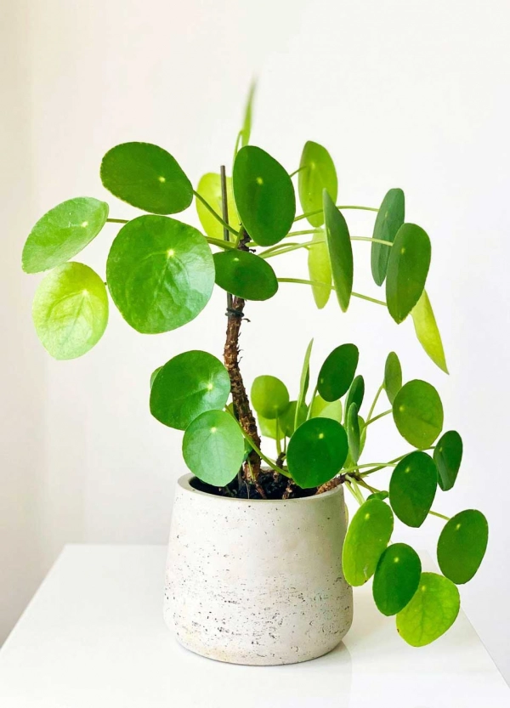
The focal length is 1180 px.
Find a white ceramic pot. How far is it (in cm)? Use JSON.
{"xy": [257, 576], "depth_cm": 88.6}
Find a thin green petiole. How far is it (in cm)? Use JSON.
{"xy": [216, 214], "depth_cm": 82.7}
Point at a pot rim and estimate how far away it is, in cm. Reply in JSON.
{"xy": [229, 499], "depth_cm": 89.1}
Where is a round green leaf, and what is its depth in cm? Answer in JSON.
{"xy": [338, 251], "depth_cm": 78.8}
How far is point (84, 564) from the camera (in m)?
1.151
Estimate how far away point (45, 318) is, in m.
0.830
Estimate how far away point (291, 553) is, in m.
0.891
